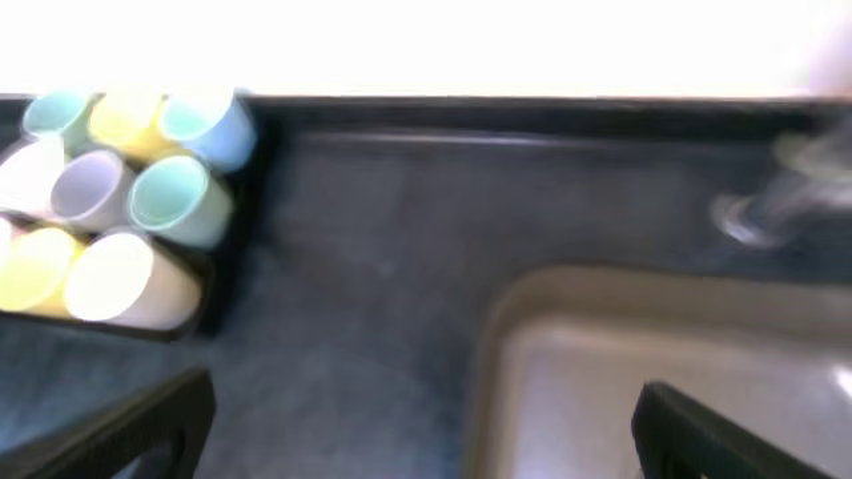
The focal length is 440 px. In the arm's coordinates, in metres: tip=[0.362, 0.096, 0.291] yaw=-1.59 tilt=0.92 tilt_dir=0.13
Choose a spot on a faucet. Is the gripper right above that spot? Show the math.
Faucet: pixel (806, 194)
Going straight down, the gripper lands at: (488, 418)
Offset right in the picture ≈ 0.237 m
Offset up in the picture ≈ 0.154 m
Picture right, in the arm's axes = (cos(yaw), sin(yaw)) = (cos(-1.59), sin(-1.59)) = (-0.019, -1.000)
Picture up, in the arm's axes = (-sin(yaw), cos(yaw)) = (1.000, -0.019)
Move = offset right × picture right + offset up × picture up = 0.237 × (-0.019, -1.000) + 0.154 × (1.000, -0.019) = (0.149, -0.240) m
New position = tip + move = (0.362, 0.096) + (0.149, -0.240) = (0.511, -0.144) m
Length of the move = √(0.149² + (-0.240)²) = 0.282 m
Lined up (within 0.02 m)? 0.282 ≥ 0.02, so no
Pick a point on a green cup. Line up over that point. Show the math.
Green cup: pixel (179, 200)
Going straight down, the gripper lands at: (488, 418)
Offset right in the picture ≈ -0.290 m
Offset up in the picture ≈ 0.189 m
Picture right, in the arm's axes = (cos(yaw), sin(yaw)) = (cos(-1.59), sin(-1.59)) = (-0.019, -1.000)
Picture up, in the arm's axes = (-sin(yaw), cos(yaw)) = (1.000, -0.019)
Move = offset right × picture right + offset up × picture up = -0.290 × (-0.019, -1.000) + 0.189 × (1.000, -0.019) = (0.195, 0.286) m
New position = tip + move = (0.362, 0.096) + (0.195, 0.286) = (0.557, 0.382) m
Length of the move = √(0.195² + 0.286²) = 0.346 m
Lined up to begin with (within 0.02 m)? 0.346 ≥ 0.02, so no
